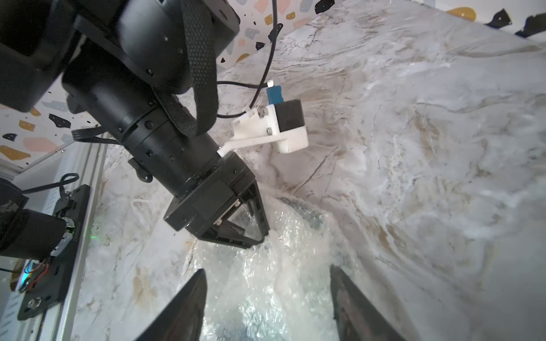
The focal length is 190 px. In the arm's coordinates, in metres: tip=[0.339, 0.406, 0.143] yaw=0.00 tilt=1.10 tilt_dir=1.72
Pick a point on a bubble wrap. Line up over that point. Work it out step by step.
Bubble wrap: at (268, 295)
Spot straight below the gripper: (297, 294)
Offset right in the picture ≈ -0.025 m
Offset up in the picture ≈ -0.001 m
Picture right, in the arm's axes = (cos(yaw), sin(yaw)) = (cos(0.00), sin(0.00)) = (1.000, 0.000)
Picture up, in the arm's axes = (-sin(yaw), cos(yaw)) = (0.000, 1.000)
Move = offset right * picture right + offset up * picture up = -0.025 * (1.000, 0.000) + (-0.001) * (0.000, 1.000) = (-0.025, -0.001) m
Goal = tip + move = (0.339, 0.406) + (-0.025, -0.001) = (0.314, 0.405) m
Length of the move = sqrt((-0.025)^2 + (-0.001)^2) = 0.025 m
Lined up before the move (within 0.02 m)? 0.025 >= 0.02, so no
